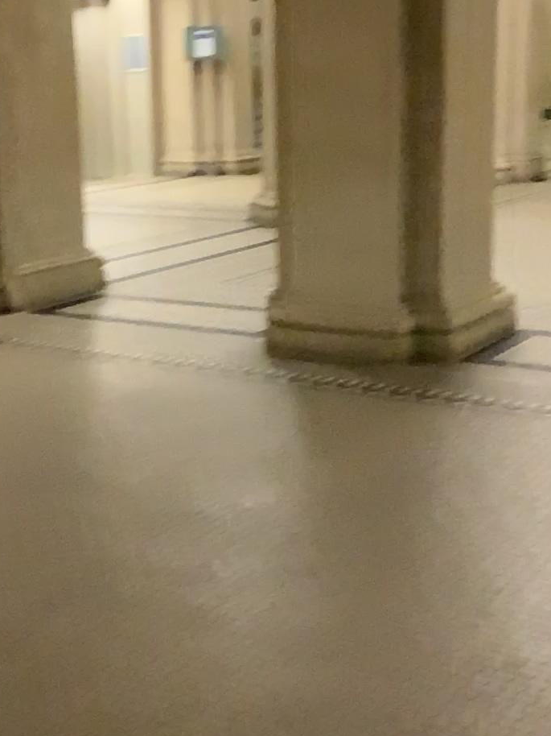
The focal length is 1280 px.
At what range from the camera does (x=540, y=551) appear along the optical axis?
3685 millimetres

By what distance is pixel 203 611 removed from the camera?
3.31 meters

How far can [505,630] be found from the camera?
319 centimetres

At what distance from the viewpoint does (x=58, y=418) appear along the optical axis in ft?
16.2

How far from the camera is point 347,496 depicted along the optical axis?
414cm

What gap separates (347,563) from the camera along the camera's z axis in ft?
11.9

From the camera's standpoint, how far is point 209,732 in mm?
2713
